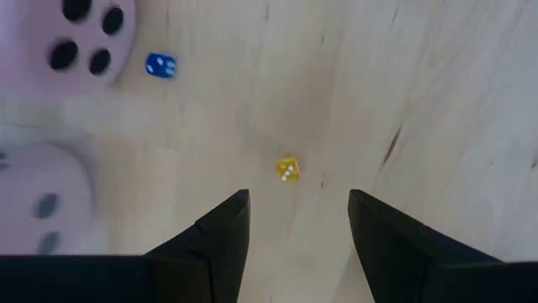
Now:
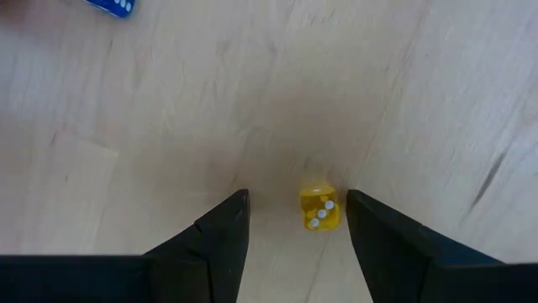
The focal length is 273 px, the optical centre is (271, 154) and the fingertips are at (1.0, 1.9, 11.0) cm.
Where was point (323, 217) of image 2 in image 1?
[289, 175]
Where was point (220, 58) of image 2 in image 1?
[223, 92]
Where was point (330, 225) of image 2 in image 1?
[293, 180]
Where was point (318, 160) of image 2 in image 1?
[286, 146]
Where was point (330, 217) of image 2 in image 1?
[293, 175]
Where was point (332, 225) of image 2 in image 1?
[294, 179]
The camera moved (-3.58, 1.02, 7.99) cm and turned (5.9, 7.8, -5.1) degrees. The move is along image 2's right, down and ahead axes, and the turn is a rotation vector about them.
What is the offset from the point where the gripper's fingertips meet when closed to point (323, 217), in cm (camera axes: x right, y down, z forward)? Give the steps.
In image 1: (289, 175)
Lens distortion: small
Corrected for the turn = (289, 175) rotated by (-5.9, -7.8, 5.1) degrees = (249, 204)
Disparity in x = 249 - 323 = -74 px
Pixels from centre = 249 - 271 = -22 px
Depth = (focal length * move right - pixels from centre * move ahead) / disparity = (273 * (-3.58) - (-22) * 7.99) / (-74) = (-977.34 - (-175.78)) / (-74) = -801.56 / (-74) = 10.8 cm
Right of the camera = (x - centre x) * depth / focal length = (323 - 271) * 10.8 / 273 = 2.1 cm
Down from the camera = (y - centre y) * depth / focal length = (217 - 154) * 10.8 / 273 = 2.5 cm
Offset = (right, down, depth) - fingertips = (2.1, 2.5, 10.8) - (1.0, 1.9, 11.0) = (1.1, 0.6, -0.2) cm
Between the fingers? yes
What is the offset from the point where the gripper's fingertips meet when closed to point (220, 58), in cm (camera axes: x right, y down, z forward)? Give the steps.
In image 1: (223, 92)
Lens distortion: small
Corrected for the turn = (223, 92) rotated by (-5.9, -7.8, 5.1) degrees = (189, 114)
Disparity in y = 114 - 58 = 56 px
Pixels from centre = 114 - 154 = -40 px
Depth = (focal length * move down - pixels from centre * move ahead) / disparity = (273 * 1.02 - (-40) * 7.99) / 56 = (278.46 - (-319.6)) / 56 = 598.06 / 56 = 10.7 cm
Right of the camera = (x - centre x) * depth / focal length = (220 - 271) * 10.7 / 273 = -2.0 cm
Down from the camera = (y - centre y) * depth / focal length = (58 - 154) * 10.7 / 273 = -3.8 cm
Offset = (right, down, depth) - fingertips = (-2.0, -3.8, 10.7) - (1.0, 1.9, 11.0) = (-3.0, -5.7, -0.3) cm
Between the fingers? no
